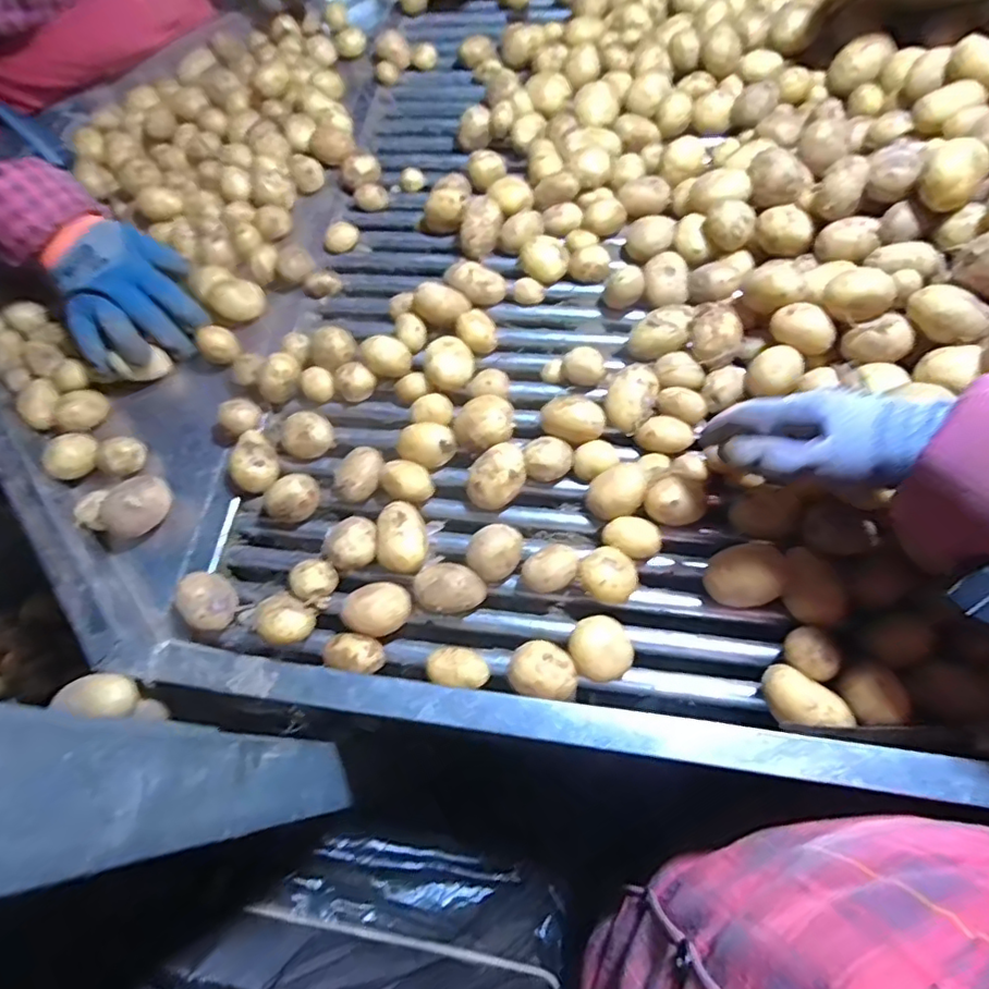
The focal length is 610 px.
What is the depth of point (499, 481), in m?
0.489
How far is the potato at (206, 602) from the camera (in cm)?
49.4
